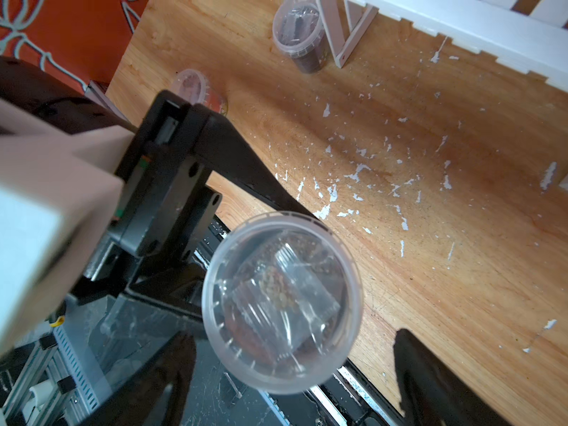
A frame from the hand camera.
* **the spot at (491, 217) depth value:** 0.25 meters
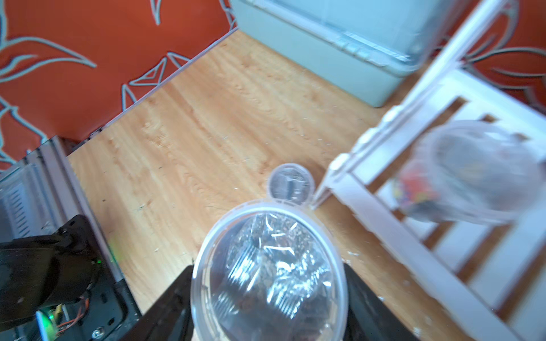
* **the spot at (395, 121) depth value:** 0.22 meters
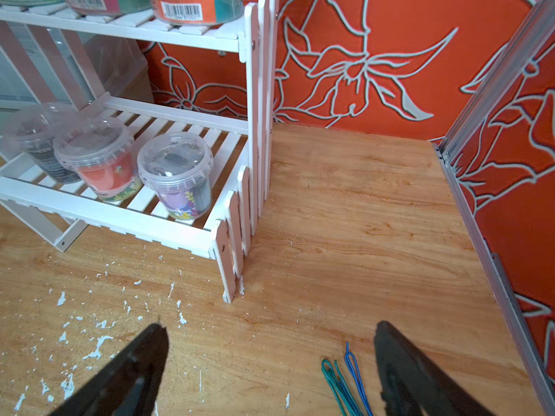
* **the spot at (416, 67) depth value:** 0.50 meters
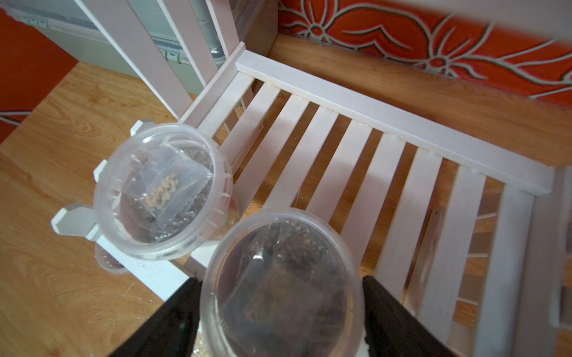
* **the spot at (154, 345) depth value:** 0.06 meters
